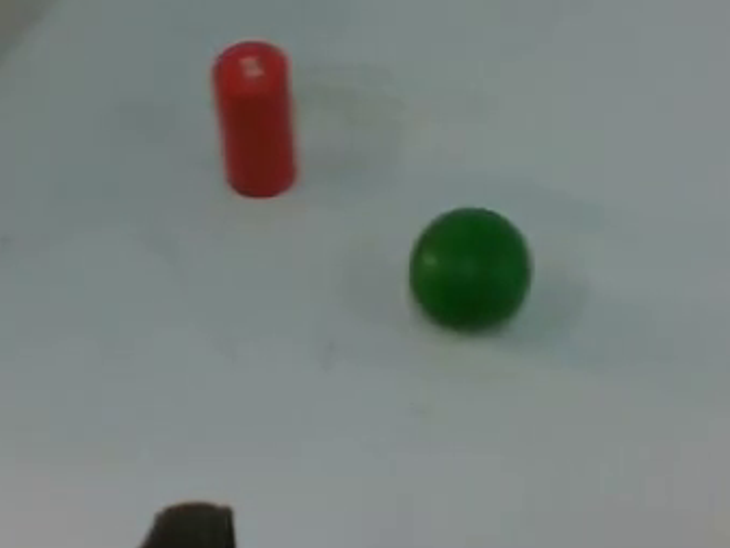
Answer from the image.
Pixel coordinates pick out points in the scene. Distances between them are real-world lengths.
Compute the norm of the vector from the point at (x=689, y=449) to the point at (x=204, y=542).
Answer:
369 millimeters.
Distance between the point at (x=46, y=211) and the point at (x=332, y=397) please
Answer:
148 millimeters.
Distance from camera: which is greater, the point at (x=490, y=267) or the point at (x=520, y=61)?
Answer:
The point at (x=520, y=61).
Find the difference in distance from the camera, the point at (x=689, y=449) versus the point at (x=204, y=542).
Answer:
346 millimeters.
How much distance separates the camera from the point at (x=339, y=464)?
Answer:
449 millimeters.
